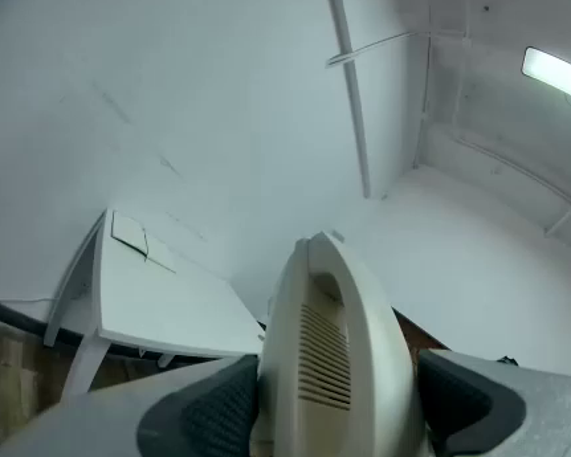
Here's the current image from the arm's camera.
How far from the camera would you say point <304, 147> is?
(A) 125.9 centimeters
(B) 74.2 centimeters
A

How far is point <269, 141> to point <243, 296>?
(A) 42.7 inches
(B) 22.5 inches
A

